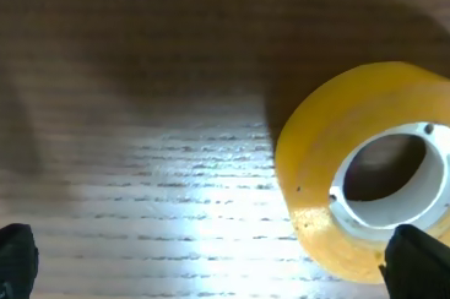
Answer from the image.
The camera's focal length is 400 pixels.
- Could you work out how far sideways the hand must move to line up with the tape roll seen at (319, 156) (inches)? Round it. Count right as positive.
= +1
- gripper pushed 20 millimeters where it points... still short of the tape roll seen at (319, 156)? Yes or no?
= no
